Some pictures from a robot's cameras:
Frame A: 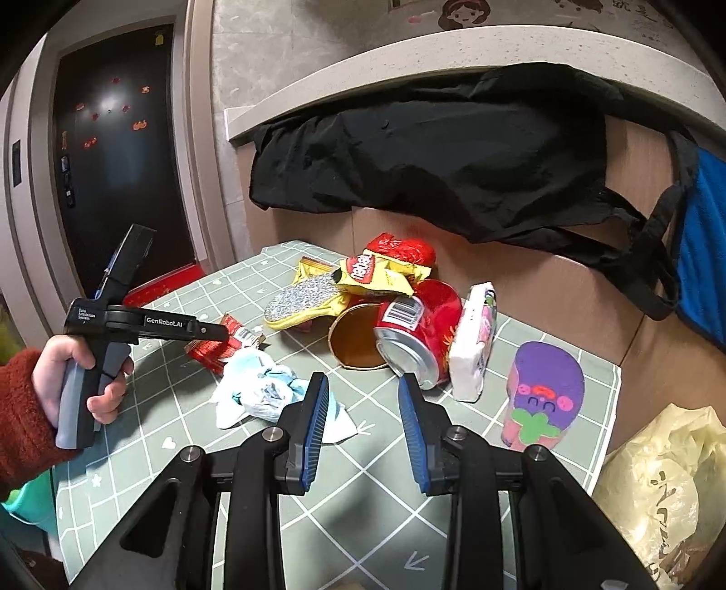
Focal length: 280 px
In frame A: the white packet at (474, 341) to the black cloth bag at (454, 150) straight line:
18.7 cm
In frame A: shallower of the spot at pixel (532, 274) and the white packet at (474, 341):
the white packet at (474, 341)
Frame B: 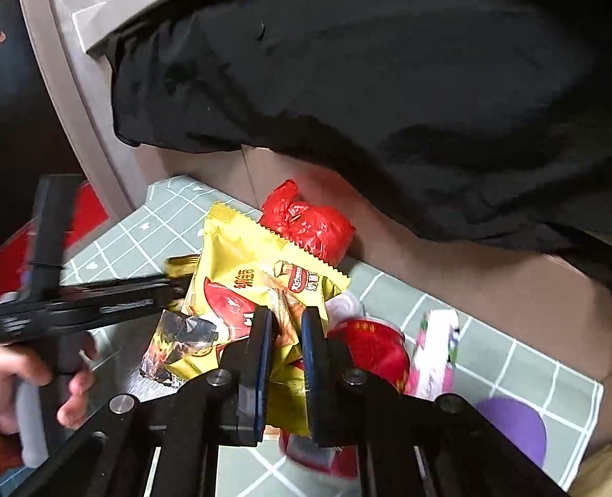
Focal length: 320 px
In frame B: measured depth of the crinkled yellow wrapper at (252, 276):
14.4 cm
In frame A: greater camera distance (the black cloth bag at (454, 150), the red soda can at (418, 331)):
the black cloth bag
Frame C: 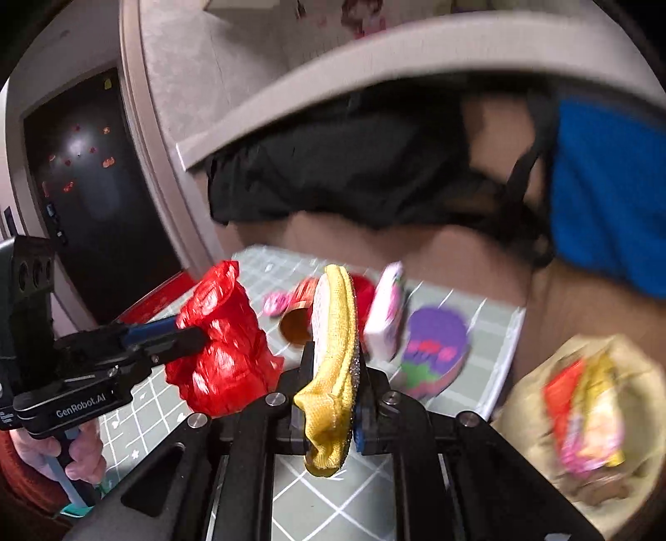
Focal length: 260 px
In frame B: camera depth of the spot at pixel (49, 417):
14.4 cm
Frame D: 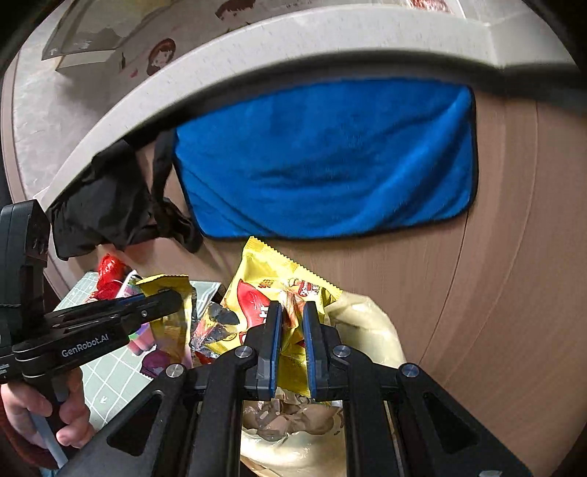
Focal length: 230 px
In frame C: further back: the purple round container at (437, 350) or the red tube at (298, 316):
the red tube
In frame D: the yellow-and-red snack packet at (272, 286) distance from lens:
14.7 cm
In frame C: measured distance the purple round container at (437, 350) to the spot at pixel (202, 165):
80.7 cm
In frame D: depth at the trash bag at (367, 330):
23.6 cm
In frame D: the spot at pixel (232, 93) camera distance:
19.6 cm
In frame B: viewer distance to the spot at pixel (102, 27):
34.8 cm
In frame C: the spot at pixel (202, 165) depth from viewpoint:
67.7 cm
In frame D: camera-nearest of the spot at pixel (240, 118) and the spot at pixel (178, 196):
the spot at pixel (240, 118)
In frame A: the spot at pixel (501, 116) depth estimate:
19.4 cm
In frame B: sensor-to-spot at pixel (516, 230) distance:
16.1 cm
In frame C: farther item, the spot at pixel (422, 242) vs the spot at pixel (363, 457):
the spot at pixel (422, 242)
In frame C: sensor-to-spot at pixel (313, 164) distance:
33.7 cm
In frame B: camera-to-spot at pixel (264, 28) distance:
18.5 cm
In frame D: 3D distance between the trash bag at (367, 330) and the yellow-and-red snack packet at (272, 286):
14.9 cm
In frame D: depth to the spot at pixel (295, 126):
19.8 cm
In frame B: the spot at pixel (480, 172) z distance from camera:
14.7 cm
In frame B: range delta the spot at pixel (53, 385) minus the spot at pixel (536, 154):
3.1 cm
